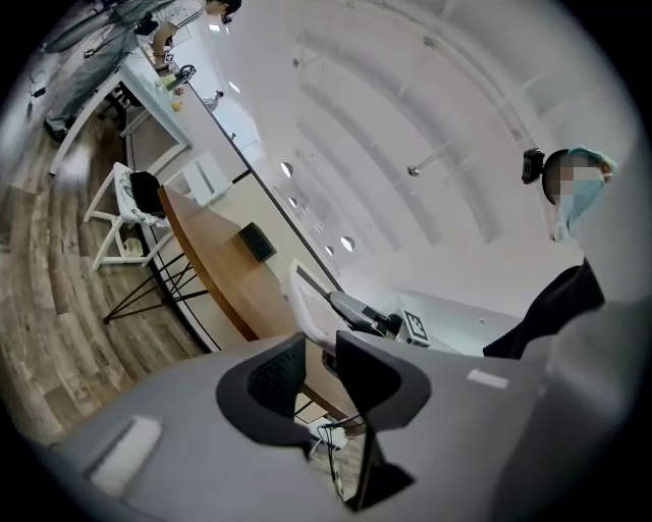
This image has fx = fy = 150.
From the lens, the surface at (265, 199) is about 88.9 centimeters away.
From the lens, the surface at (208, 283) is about 30.5 centimeters away.
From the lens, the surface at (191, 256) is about 29.8 centimeters away.
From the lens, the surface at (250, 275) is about 54.1 centimeters away.
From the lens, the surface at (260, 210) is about 88.4 centimeters away.
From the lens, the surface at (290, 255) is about 91.2 centimeters away.
